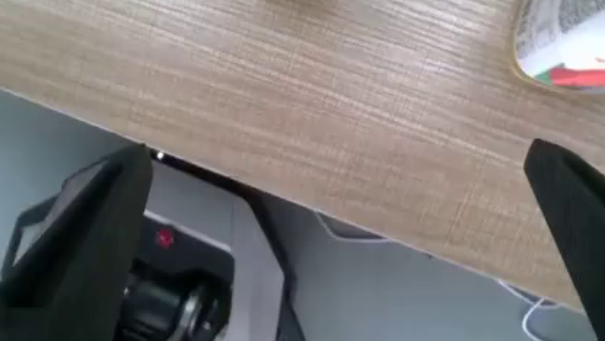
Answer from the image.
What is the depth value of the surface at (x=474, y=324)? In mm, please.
Looks like 966 mm.
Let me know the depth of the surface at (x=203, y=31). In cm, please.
Approximately 30 cm.
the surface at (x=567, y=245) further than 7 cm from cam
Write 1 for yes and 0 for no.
1
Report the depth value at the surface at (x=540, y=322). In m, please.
0.95 m or so.
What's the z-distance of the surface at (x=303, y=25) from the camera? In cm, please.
Around 29 cm.
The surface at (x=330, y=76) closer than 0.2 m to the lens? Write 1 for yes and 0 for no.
0
